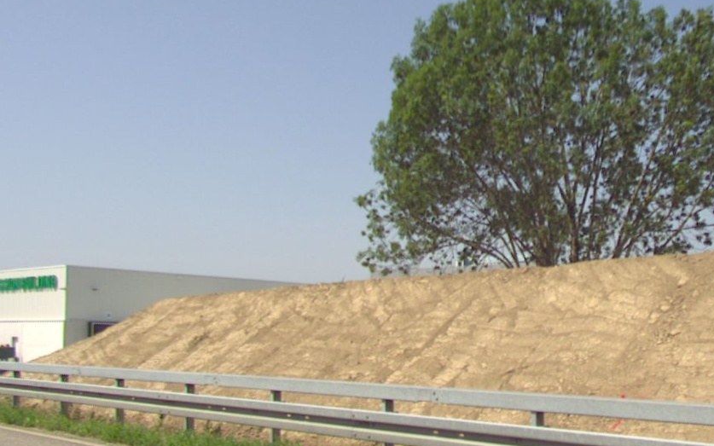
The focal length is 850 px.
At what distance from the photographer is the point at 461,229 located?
2311 cm

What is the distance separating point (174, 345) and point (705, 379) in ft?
40.6

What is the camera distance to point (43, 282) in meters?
69.9

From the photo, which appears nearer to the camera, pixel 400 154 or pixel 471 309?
pixel 471 309

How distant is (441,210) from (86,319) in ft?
159

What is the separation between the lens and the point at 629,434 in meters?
8.59

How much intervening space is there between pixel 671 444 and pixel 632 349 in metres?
2.18

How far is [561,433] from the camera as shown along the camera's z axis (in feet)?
30.1

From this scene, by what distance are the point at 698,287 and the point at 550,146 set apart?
11376mm

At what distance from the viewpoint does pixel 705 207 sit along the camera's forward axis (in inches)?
851

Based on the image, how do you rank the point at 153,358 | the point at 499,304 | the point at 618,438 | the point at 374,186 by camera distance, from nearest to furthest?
the point at 618,438 → the point at 499,304 → the point at 153,358 → the point at 374,186

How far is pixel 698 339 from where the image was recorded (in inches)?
382

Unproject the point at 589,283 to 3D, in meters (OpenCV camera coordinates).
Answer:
(3.46, 0.85, 12.29)

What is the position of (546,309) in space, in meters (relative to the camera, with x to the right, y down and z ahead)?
(2.79, 1.23, 12.22)

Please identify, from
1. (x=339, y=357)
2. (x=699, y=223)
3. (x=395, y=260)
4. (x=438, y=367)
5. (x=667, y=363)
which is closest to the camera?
(x=667, y=363)

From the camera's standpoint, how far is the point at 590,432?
8996 mm

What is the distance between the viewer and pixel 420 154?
2561cm

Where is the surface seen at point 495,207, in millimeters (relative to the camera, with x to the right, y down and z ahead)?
(4430, -492, 26871)

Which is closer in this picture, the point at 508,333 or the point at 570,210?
the point at 508,333

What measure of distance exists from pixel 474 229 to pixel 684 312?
1478cm

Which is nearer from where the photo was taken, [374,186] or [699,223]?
[699,223]

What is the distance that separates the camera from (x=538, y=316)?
12.1 meters

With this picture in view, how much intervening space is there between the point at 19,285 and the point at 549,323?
2682 inches
